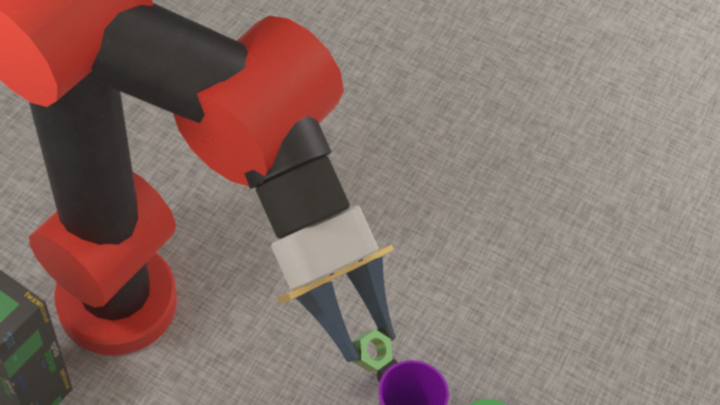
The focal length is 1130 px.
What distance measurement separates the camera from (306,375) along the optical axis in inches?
52.26

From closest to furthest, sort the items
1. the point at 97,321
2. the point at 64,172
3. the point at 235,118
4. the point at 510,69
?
the point at 235,118 → the point at 64,172 → the point at 97,321 → the point at 510,69

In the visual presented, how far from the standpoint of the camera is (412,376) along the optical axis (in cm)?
125.8

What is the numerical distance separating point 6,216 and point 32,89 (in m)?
0.520

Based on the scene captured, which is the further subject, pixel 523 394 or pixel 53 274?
pixel 523 394

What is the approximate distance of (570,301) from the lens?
141.1 centimetres

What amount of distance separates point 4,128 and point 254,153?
64.1 centimetres

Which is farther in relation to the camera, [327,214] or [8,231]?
[8,231]

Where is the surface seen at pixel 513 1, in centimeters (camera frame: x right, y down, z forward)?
(23.1, -30.2, 170.1)

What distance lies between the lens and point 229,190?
146.8 centimetres

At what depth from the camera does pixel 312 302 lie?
39.75 inches

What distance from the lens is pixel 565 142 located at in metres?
1.554

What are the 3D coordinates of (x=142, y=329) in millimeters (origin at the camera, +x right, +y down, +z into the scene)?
(-251, 146, 1307)

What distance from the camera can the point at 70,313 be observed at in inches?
51.62

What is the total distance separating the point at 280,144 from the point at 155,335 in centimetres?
42.7

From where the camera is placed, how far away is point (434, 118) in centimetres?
156.1

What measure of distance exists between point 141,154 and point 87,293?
1.042 ft
